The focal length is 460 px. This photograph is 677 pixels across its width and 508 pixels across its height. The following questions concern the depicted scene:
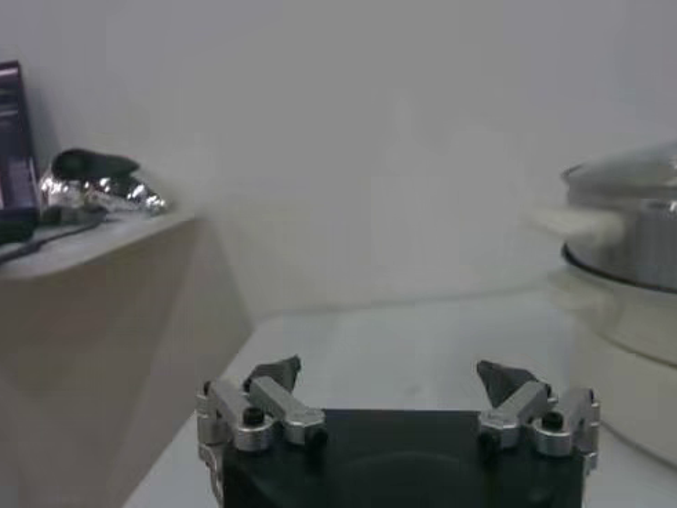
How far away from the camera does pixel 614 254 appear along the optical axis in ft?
1.048

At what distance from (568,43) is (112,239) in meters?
0.674

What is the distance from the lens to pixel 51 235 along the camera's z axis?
1.992 ft

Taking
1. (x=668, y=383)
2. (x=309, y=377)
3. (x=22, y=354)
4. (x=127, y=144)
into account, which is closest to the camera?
(x=668, y=383)

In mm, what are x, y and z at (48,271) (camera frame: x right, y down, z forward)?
(-282, 17, 463)

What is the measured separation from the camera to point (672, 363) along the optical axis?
30.2 centimetres

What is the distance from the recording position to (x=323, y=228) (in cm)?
75.9

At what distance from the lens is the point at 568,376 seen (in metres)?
0.452

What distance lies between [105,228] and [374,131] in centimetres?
40.6

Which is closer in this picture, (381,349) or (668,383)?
(668,383)

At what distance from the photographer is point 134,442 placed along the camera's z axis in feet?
3.023

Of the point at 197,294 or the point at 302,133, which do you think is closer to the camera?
the point at 302,133

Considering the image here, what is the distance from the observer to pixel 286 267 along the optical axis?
78.4cm

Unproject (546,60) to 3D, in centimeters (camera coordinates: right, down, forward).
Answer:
(30.8, -28.6, 64.7)

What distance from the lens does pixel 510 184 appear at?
69.8 centimetres

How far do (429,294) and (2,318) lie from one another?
0.789 m

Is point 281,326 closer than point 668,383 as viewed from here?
No

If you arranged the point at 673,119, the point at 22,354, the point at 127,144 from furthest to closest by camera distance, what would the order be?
1. the point at 22,354
2. the point at 127,144
3. the point at 673,119

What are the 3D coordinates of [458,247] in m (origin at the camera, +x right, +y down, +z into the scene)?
(0.198, -0.010, 0.734)

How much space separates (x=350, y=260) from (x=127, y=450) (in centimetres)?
60.5

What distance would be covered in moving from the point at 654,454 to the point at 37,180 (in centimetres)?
89.7

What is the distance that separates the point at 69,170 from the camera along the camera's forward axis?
706 millimetres

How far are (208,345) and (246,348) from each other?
168mm
